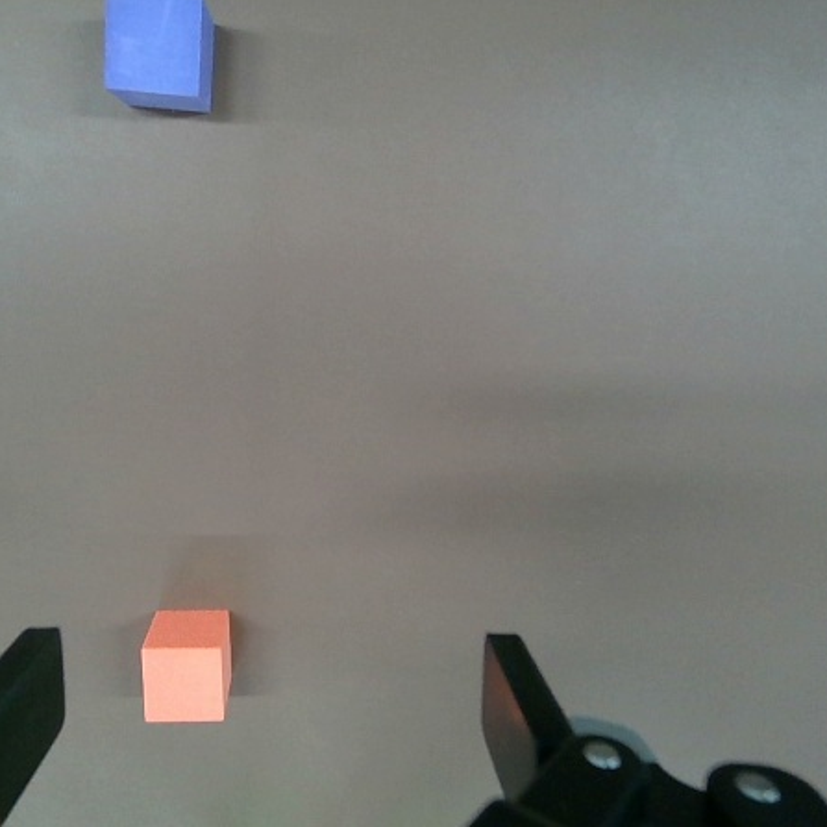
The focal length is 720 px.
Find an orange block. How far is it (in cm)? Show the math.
Location: (187, 666)
Edge pixels: (186, 611), (186, 722)
Span in the image = 722 - 611 = 111 px
True span: about 8.3 cm
Distance = focal length * true span / span in the image = 720 * 8.3 / 111 = 53.8 cm
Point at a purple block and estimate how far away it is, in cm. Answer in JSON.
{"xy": [160, 49], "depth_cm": 44.9}
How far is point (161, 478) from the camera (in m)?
0.57
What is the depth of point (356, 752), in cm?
62.7
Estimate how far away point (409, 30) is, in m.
0.51
